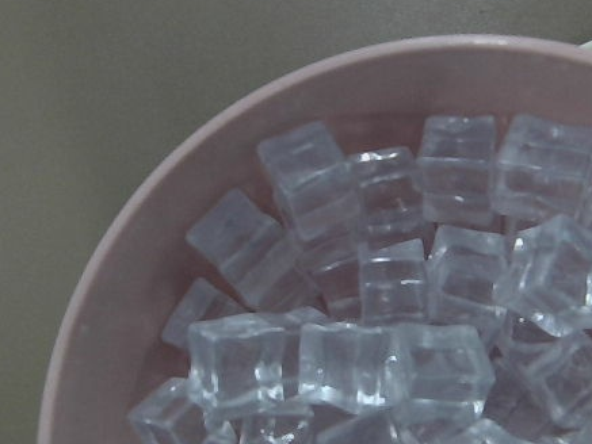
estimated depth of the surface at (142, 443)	18.8cm
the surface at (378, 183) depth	18.1cm
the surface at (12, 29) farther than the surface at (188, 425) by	13.1cm
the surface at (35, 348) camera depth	28.3cm
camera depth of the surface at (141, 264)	17.5cm
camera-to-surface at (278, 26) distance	27.4cm
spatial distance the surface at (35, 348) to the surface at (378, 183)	18.5cm
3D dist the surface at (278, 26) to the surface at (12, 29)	13.4cm
